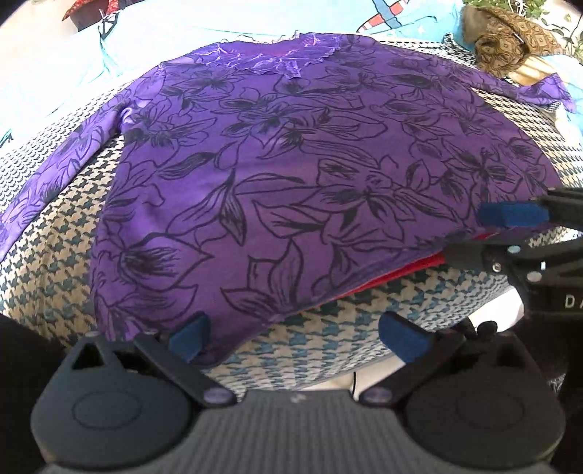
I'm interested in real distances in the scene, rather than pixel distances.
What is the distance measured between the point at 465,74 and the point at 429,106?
199 millimetres

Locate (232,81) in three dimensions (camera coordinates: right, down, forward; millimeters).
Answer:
(-89, -231, 312)

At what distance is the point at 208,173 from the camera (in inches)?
7.76

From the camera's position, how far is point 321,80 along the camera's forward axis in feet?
0.969

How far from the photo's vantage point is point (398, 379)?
6.5 centimetres

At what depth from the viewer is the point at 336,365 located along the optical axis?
19.4cm

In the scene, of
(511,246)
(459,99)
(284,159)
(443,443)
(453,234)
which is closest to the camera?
(443,443)

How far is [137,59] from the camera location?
37.7 centimetres

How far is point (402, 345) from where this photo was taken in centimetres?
11.0

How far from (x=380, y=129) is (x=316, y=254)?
15.0cm

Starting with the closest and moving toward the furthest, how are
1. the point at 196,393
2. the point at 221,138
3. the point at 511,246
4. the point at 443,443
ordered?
1. the point at 443,443
2. the point at 196,393
3. the point at 511,246
4. the point at 221,138

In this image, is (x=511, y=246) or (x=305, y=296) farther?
(x=305, y=296)

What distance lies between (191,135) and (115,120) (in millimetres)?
128

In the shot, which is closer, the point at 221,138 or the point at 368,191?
the point at 368,191

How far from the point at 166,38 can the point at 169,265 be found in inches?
20.63

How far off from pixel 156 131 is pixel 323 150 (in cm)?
18.4

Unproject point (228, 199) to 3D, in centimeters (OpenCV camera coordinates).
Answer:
(-4.7, -3.5, 18.0)

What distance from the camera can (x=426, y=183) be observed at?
0.631 ft

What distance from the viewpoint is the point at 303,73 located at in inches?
12.21

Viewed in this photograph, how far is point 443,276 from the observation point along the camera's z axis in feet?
0.551

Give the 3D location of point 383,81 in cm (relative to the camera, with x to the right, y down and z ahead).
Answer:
(11.5, -22.9, 30.1)

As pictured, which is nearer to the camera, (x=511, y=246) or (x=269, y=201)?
(x=511, y=246)

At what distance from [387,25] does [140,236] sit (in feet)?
2.284
